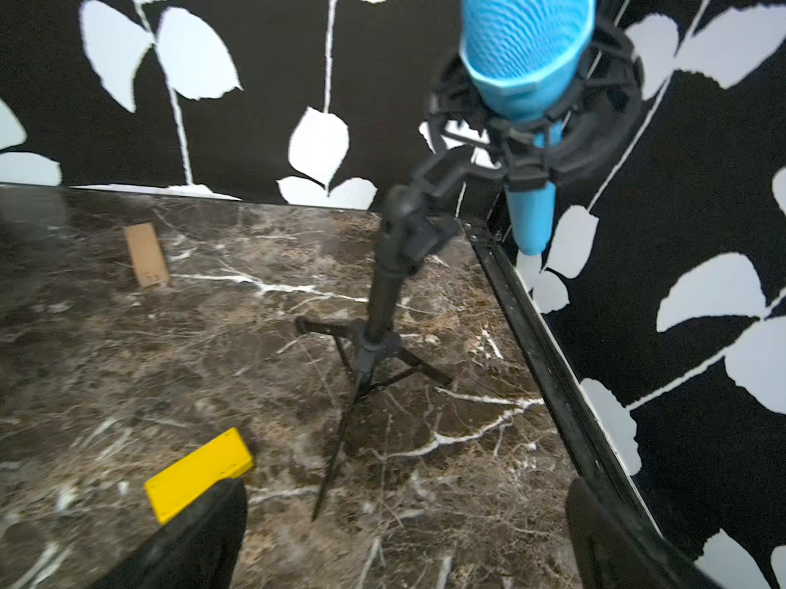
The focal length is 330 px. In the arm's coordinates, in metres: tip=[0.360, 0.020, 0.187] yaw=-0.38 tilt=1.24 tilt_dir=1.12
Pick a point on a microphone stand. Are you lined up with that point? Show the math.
Microphone stand: pixel (384, 286)
Where the gripper would land if it went straight down: (351, 577)
Offset right in the picture: about -0.007 m (measured in the arm's xy plane; from this camera angle, the point appears right of the landing spot)
Offset up in the picture: about 0.103 m
Picture right, in the arm's axes = (cos(yaw), sin(yaw)) = (cos(-0.38), sin(-0.38)) = (0.929, -0.371)
Picture up, in the arm's axes = (-sin(yaw), cos(yaw)) = (0.371, 0.929)
Move = offset right * picture right + offset up * picture up = -0.007 * (0.929, -0.371) + 0.103 * (0.371, 0.929) = (0.032, 0.098) m
Target = tip + move = (0.360, 0.020) + (0.032, 0.098) = (0.392, 0.118) m
Distance to move = sqrt(0.032^2 + 0.098^2) = 0.103 m
Lined up (within 0.02 m)? 0.103 >= 0.02, so no
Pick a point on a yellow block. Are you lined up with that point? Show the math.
Yellow block: pixel (198, 474)
Where the gripper would land if it went straight down: (351, 577)
Offset right in the picture: about -0.112 m
Offset up in the picture: about 0.047 m
Picture right, in the arm's axes = (cos(yaw), sin(yaw)) = (cos(-0.38), sin(-0.38)) = (0.929, -0.371)
Picture up, in the arm's axes = (-sin(yaw), cos(yaw)) = (0.371, 0.929)
Move = offset right * picture right + offset up * picture up = -0.112 * (0.929, -0.371) + 0.047 * (0.371, 0.929) = (-0.087, 0.085) m
Target = tip + move = (0.360, 0.020) + (-0.087, 0.085) = (0.273, 0.105) m
Distance to move = sqrt((-0.087)^2 + 0.085^2) = 0.122 m
Lined up (within 0.02 m)? 0.122 >= 0.02, so no
